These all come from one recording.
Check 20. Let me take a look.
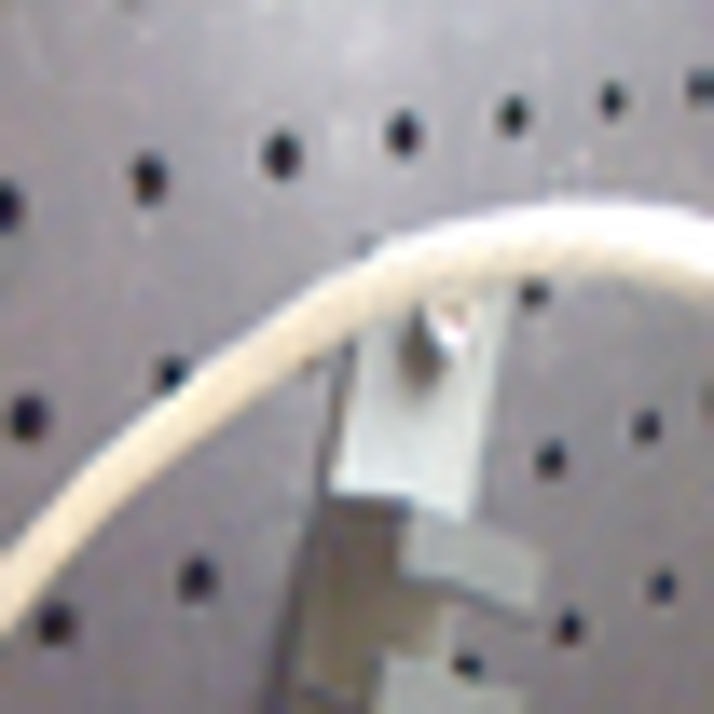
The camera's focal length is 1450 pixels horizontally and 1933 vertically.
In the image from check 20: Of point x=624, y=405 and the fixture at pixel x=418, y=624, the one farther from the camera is point x=624, y=405.
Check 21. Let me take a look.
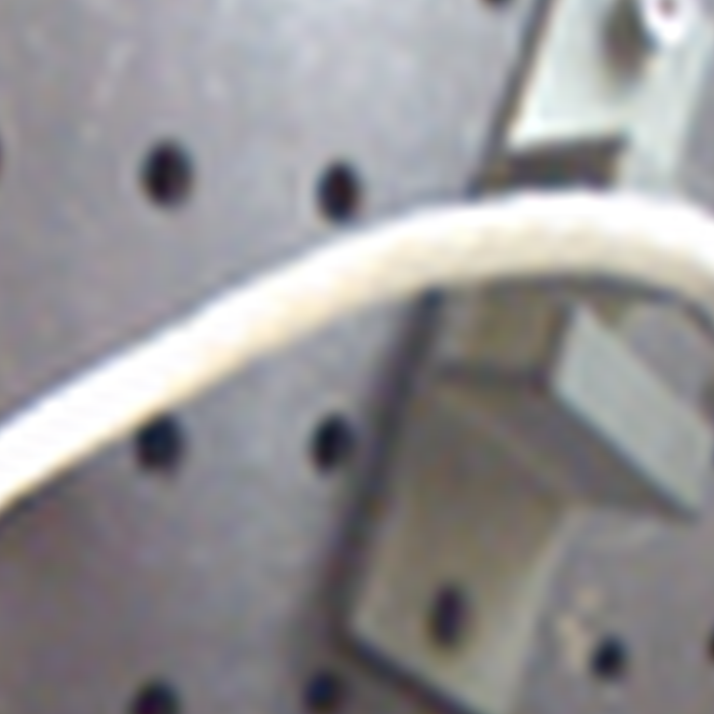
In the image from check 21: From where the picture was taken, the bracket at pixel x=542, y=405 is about 17.7 cm away.
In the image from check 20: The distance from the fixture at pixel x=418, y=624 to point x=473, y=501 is 2.7 cm.
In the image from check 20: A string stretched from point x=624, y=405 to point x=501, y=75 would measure 5.5 cm.
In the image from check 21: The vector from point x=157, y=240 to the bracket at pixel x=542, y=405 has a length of 4.9 cm.
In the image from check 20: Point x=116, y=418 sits 22.9 cm from the camera.
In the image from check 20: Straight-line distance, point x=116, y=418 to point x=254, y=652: 3.8 cm.
